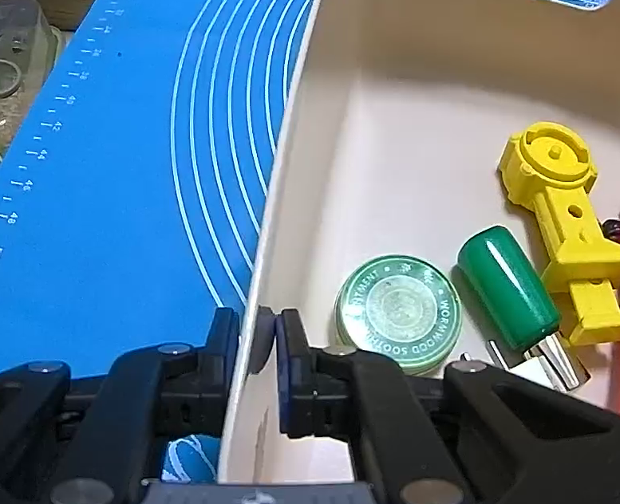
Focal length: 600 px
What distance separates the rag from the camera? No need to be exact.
No rag in this image.
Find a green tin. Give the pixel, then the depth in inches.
(399,316), 9 inches
